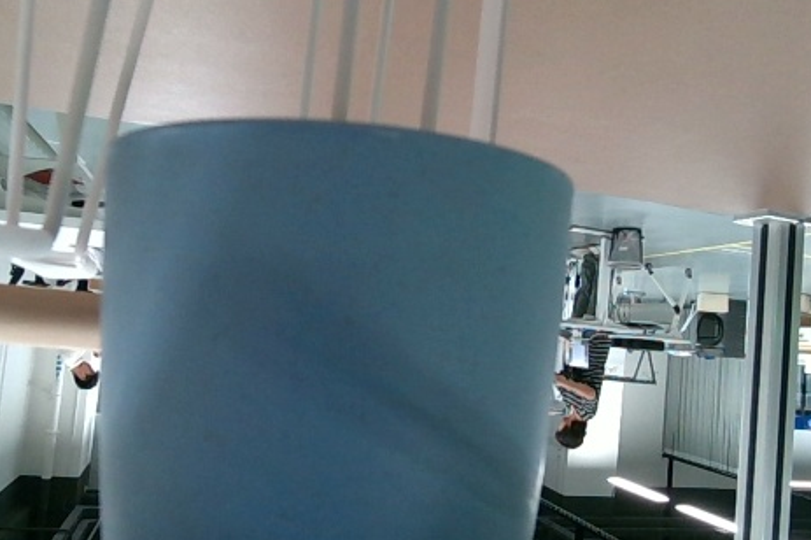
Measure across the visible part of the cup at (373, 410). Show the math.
Physical span ≈ 6.8 cm
Endpoints: (100, 405), (545, 414)
Span in the image = √((545 - 100)² + (414 - 405)²) = 445 px
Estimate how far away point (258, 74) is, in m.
0.447
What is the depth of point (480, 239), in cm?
9.1
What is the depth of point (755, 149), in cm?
52.2
